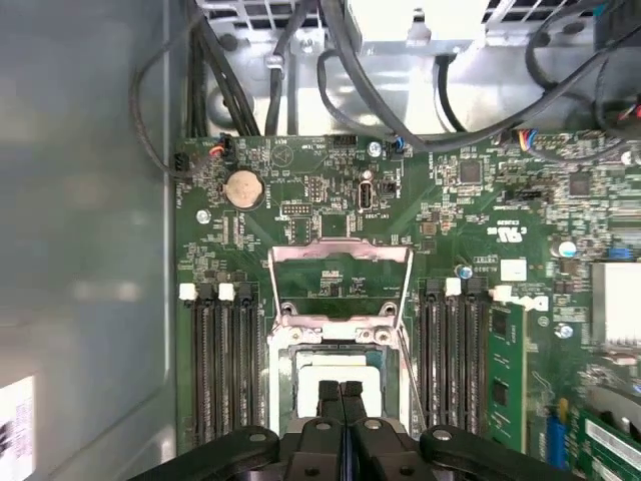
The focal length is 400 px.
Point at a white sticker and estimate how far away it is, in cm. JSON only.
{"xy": [16, 396], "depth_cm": 11.4}
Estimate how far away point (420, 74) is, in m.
0.228
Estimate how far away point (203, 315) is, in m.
0.218
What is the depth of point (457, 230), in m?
0.214
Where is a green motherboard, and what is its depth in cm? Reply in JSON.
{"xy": [462, 253], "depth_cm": 21.4}
